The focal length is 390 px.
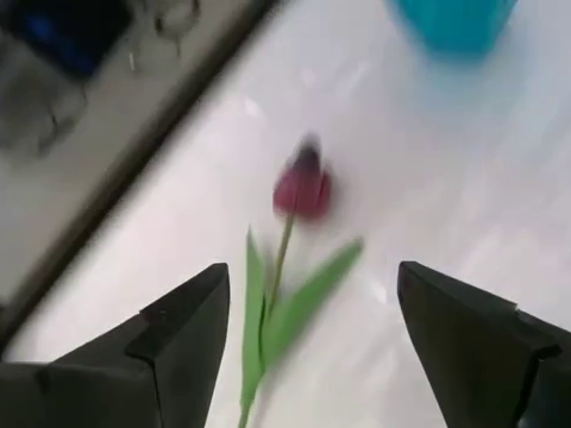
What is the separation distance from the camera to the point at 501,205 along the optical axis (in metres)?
0.219

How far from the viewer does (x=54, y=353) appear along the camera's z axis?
329mm

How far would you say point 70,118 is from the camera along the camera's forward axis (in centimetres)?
207.1

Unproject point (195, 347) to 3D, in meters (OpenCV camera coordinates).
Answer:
(-0.018, 0.027, 0.077)

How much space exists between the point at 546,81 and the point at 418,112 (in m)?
0.073

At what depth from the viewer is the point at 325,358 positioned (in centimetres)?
23.1

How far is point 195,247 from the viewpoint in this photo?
0.303 metres

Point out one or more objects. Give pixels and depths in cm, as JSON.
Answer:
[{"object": "dark purple tulip", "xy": [302, 192], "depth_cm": 24.7}]

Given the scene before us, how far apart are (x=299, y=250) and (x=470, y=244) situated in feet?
0.346

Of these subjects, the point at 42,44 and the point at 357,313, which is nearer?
the point at 357,313

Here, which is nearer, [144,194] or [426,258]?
[426,258]

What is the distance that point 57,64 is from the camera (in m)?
2.007

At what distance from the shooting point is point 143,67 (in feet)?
6.476

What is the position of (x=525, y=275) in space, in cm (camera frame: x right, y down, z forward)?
(12.5, 3.2, 20.2)

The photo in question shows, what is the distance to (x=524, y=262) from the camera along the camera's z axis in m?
0.205

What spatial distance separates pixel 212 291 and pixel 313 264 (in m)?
0.173

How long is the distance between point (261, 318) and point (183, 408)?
0.178 metres

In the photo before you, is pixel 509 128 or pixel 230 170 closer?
pixel 509 128
